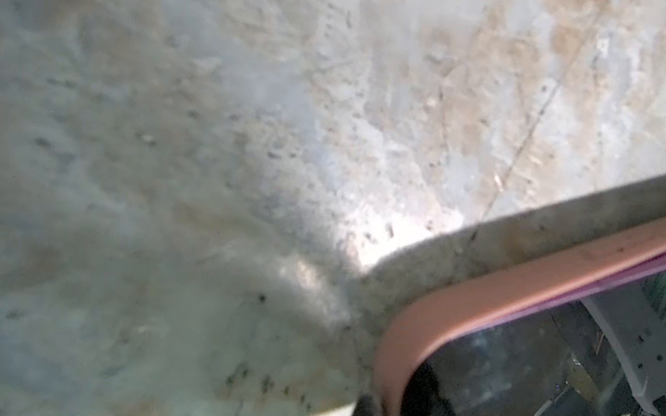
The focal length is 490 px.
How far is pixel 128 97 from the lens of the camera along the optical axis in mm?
70

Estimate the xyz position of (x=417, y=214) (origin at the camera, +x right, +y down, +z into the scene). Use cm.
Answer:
(1.6, 0.1, 9.3)

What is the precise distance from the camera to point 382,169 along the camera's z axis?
3.40 inches

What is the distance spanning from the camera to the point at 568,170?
100 mm

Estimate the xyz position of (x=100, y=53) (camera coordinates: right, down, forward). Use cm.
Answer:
(-3.0, -1.9, 6.7)

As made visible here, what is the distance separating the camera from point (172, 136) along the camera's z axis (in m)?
0.07

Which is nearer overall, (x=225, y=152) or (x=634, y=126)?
(x=225, y=152)

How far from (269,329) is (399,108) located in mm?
43

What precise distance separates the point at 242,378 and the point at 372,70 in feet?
0.18

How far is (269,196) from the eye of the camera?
0.270 ft

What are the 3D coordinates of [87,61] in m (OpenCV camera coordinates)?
(-0.031, -0.018, 0.067)

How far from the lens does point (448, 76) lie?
82 mm

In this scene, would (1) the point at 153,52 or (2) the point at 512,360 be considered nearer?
(1) the point at 153,52

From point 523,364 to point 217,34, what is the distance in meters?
0.08

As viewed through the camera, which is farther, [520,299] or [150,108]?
[520,299]

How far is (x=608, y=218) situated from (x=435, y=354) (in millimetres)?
54

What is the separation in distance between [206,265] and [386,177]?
0.03 m

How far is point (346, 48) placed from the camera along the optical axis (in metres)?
0.07

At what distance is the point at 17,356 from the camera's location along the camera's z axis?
8.1 cm

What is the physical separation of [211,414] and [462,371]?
0.150ft

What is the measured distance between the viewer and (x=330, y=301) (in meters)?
0.10
